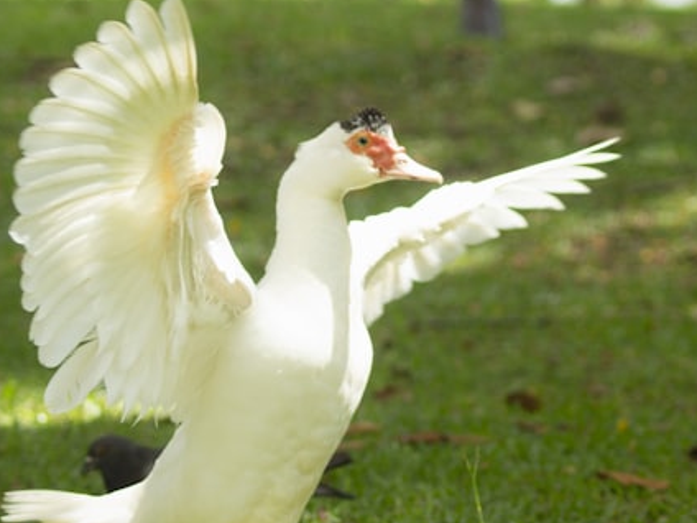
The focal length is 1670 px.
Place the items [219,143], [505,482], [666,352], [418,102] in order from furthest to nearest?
[418,102], [666,352], [505,482], [219,143]

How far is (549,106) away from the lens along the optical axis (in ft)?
29.8

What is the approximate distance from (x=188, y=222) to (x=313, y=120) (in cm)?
554

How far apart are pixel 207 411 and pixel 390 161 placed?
657 mm

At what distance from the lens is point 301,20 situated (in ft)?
35.0

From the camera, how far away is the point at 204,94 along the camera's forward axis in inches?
353

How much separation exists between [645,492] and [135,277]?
203cm

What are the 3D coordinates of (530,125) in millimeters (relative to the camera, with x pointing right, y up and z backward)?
(960, 716, -8804)

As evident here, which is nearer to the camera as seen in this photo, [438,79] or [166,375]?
[166,375]

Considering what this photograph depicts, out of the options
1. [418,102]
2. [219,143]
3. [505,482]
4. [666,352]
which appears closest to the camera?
[219,143]

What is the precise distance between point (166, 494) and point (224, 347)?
34cm

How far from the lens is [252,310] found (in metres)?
3.51

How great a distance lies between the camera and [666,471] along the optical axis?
5.04 m

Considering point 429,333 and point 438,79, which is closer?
point 429,333

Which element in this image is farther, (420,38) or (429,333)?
(420,38)

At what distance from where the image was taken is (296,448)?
3493 mm

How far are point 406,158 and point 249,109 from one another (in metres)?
5.46

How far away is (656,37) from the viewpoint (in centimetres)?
1070

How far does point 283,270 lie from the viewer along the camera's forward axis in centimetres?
356

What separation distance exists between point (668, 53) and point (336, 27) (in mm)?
2065

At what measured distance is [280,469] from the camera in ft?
11.5

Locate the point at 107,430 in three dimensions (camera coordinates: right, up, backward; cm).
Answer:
(-80, -56, -559)

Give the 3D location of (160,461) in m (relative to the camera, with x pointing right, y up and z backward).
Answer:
(-0.41, -0.44, -3.70)
